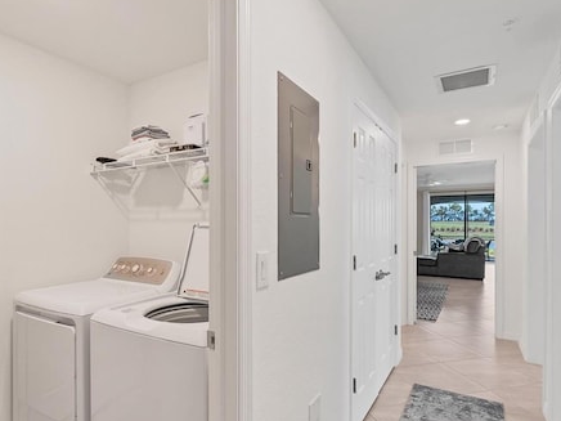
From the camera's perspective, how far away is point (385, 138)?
3.16 meters

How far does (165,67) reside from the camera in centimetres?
263

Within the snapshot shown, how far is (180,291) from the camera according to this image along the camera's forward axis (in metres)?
2.18

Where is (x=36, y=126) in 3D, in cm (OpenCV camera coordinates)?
(-156, -53, 235)

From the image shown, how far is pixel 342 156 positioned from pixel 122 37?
4.92ft

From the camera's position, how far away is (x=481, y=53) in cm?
243

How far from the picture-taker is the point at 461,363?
140 inches

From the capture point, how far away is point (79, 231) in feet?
8.31

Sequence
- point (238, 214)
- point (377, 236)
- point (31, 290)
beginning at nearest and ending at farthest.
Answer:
point (238, 214), point (31, 290), point (377, 236)

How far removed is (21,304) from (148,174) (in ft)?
3.88

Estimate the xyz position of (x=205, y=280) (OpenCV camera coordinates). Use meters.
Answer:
(-0.44, 0.41, 2.13)

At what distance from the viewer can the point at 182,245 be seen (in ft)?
8.43

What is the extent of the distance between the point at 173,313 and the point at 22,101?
1.65 m

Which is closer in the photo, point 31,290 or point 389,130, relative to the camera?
point 31,290

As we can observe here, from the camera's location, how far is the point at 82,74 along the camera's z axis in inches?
103

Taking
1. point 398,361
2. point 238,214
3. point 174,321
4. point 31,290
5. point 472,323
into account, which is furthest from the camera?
point 472,323

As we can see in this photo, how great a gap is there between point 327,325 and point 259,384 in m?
0.69

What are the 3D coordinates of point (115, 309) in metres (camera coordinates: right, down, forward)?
(-0.78, 0.47, 1.70)

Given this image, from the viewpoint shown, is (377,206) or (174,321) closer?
(174,321)

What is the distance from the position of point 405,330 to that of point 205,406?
3961 millimetres

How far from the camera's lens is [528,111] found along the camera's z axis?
141 inches

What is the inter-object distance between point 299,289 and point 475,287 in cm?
776

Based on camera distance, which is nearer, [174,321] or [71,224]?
[174,321]
